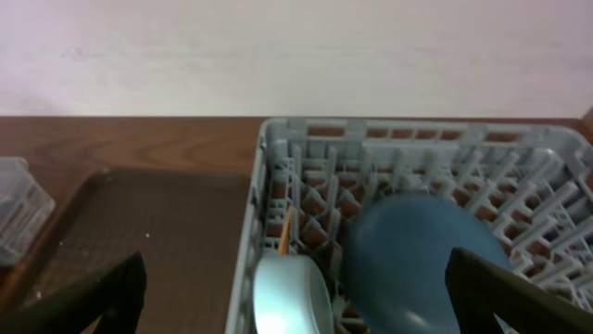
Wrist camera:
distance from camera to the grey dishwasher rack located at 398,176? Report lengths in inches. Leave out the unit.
19.6
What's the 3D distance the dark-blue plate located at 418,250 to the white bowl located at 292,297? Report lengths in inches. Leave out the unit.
6.1
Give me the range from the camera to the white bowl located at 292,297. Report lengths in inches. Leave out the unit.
10.9
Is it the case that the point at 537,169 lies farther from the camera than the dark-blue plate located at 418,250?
yes
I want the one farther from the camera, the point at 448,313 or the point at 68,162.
point at 68,162
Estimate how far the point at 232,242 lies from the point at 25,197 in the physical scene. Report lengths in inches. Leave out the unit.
12.0
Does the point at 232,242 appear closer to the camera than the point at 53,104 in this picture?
yes
